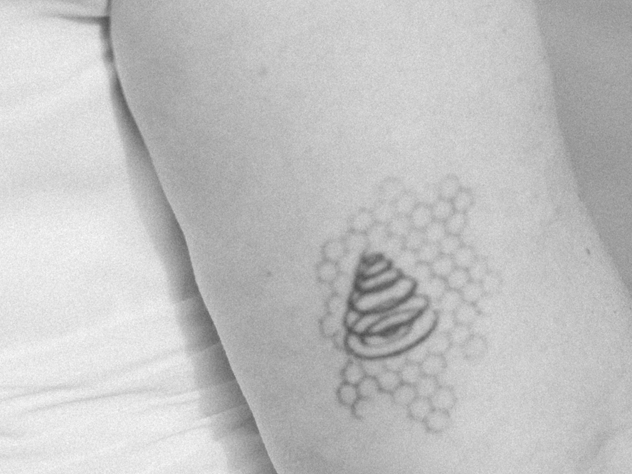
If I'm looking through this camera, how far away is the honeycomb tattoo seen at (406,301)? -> 49.4 cm
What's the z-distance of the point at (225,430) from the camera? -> 55.7 cm
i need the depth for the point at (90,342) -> 52.2 cm
